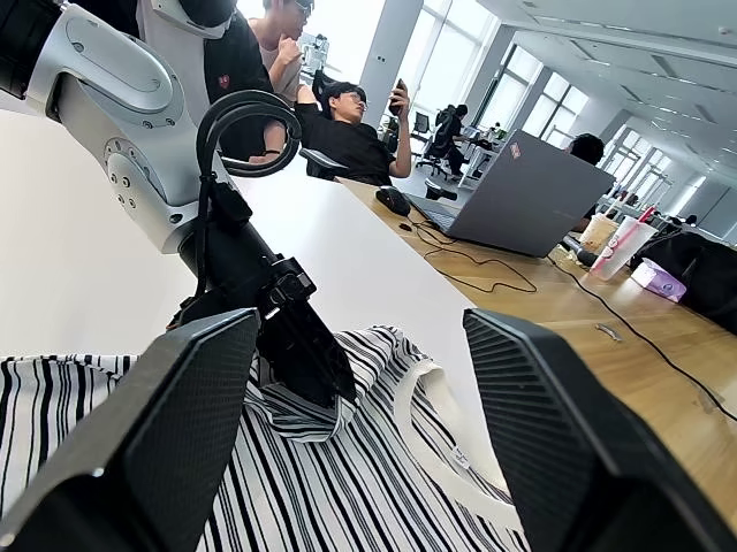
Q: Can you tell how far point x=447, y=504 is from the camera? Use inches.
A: Approx. 9.2 in
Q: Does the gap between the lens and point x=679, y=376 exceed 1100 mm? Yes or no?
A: No
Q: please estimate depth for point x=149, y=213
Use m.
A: Approx. 0.200 m
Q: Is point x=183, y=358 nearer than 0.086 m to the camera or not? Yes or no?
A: Yes
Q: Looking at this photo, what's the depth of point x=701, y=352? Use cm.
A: Approx. 77.2 cm
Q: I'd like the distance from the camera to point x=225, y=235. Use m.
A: Approx. 0.205 m
